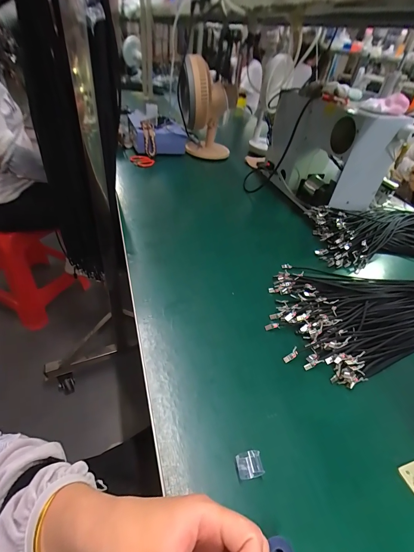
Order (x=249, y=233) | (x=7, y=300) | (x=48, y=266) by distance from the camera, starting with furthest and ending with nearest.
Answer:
(x=48, y=266)
(x=7, y=300)
(x=249, y=233)

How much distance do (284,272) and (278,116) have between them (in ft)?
1.996

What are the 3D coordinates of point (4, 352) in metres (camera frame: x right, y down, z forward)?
(-0.975, 0.369, 1.298)

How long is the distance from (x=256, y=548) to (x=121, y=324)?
974mm

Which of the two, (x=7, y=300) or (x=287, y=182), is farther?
(x=7, y=300)

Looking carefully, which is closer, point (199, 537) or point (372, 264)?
point (199, 537)

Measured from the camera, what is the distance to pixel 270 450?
335mm

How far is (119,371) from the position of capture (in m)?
1.102

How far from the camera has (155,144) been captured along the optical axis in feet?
3.212

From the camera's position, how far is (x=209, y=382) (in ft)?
1.278

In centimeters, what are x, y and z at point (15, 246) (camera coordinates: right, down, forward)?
(-74.0, -11.4, 103.8)

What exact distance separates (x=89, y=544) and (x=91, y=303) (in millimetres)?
1277

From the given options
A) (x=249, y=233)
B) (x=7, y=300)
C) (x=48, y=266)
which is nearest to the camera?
(x=249, y=233)

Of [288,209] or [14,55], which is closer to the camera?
[288,209]

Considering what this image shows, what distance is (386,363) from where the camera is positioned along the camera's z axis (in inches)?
17.38

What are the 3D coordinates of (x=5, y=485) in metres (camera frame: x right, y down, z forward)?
(-0.174, 0.180, 0.232)

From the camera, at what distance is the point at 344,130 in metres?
0.678

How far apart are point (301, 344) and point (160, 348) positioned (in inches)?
9.19

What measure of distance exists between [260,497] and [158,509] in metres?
0.166

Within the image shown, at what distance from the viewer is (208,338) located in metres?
0.441

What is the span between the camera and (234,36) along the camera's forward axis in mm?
2181

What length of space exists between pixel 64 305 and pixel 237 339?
1166mm

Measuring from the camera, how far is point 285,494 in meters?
0.302
